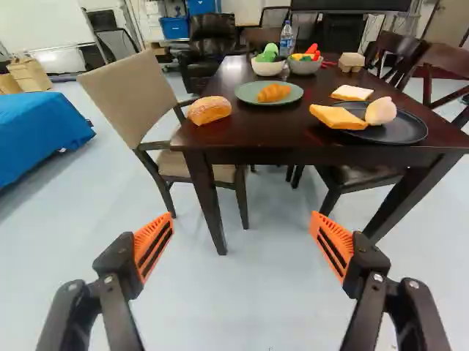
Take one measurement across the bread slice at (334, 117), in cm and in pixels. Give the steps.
Real size ≈ 11.9 cm
Opposite edges: (314, 115), (362, 120)
Size in pixels = sqrt((362 - 314)^2 + (120 - 115)^2) = 48 px
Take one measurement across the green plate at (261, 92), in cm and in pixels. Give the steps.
Real size ≈ 24.7 cm
Opposite edges: (235, 92), (303, 92)
Size in pixels = 303 - 235 = 68 px
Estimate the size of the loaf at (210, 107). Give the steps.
Real size ≈ 13.0 cm
Opposite edges: (188, 115), (229, 102)
Size in pixels = sqrt((229 - 188)^2 + (115 - 102)^2) = 43 px
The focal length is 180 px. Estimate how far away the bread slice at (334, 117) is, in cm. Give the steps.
Depth = focal length * real size / size in pixels = 180 * 11.9 / 48 = 44.6 cm
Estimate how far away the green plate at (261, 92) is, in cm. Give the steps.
Depth = focal length * real size / size in pixels = 180 * 24.7 / 68 = 65.4 cm
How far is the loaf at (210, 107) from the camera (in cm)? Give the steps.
Depth = focal length * real size / size in pixels = 180 * 13.0 / 43 = 54.4 cm
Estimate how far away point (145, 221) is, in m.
1.146
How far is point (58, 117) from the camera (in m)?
1.484
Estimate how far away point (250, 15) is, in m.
3.340
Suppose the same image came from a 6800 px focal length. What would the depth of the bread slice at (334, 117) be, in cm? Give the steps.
Depth = focal length * real size / size in pixels = 6800 * 11.9 / 48 = 1685.8 cm
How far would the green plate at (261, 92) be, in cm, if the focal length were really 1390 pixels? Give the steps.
Depth = focal length * real size / size in pixels = 1390 * 24.7 / 68 = 504.9 cm
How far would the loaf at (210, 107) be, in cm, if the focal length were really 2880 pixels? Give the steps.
Depth = focal length * real size / size in pixels = 2880 * 13.0 / 43 = 870.7 cm
